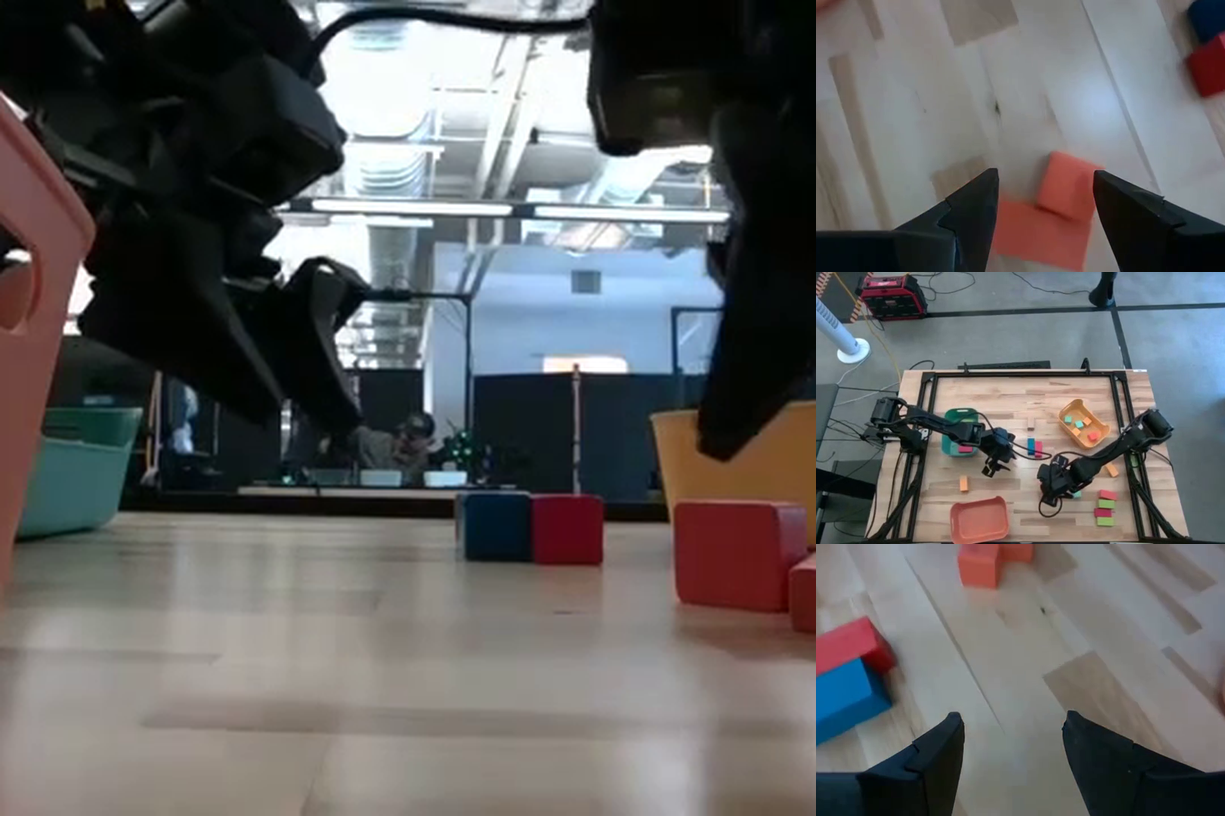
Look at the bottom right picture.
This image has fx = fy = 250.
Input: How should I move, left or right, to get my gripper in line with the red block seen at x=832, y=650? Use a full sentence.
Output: For alignment with the red block seen at x=832, y=650, the direction of travel is left.
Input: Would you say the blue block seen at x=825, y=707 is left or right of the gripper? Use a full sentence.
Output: Relative to the end effector, the blue block seen at x=825, y=707 falls on the left.
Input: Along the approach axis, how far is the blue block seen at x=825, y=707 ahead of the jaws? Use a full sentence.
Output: Along where the gripper points, the separation between its tips and the blue block seen at x=825, y=707 is 3.2 cm.
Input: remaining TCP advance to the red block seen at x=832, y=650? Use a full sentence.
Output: The fingertips would draw level with the red block seen at x=832, y=650 after a forward move of 5.8 cm.
